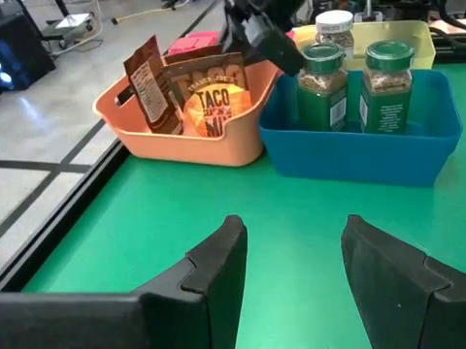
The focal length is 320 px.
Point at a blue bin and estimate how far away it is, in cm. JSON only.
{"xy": [350, 155], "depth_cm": 31.1}
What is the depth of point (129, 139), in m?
0.385
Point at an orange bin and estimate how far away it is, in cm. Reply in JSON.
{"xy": [234, 149], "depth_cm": 35.8}
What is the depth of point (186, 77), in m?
0.329
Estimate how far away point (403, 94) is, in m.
0.323
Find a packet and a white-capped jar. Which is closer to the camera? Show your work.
Packet: at (208, 82), depth: about 33.5 cm
White-capped jar: at (333, 20), depth: about 38.5 cm
Depths: 33.5 < 38.5
Closer: packet
